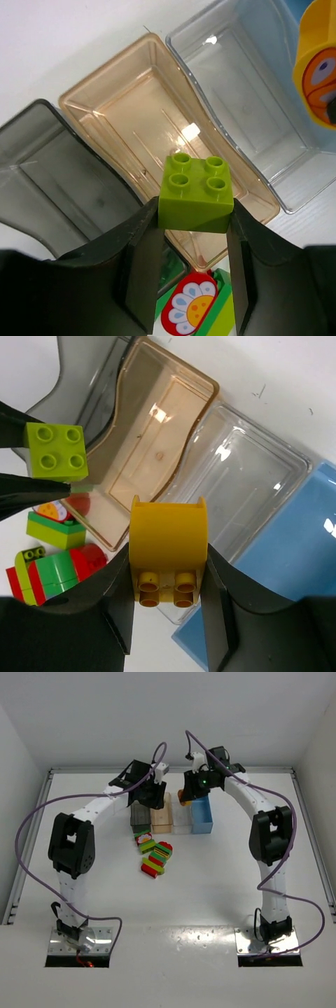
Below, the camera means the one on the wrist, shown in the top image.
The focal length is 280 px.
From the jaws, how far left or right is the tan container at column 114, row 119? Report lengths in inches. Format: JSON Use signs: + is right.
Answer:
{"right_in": -3.0}
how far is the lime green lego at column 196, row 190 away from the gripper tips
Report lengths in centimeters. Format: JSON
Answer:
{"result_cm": 3.3}
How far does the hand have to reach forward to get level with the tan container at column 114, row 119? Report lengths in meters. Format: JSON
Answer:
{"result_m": 0.109}
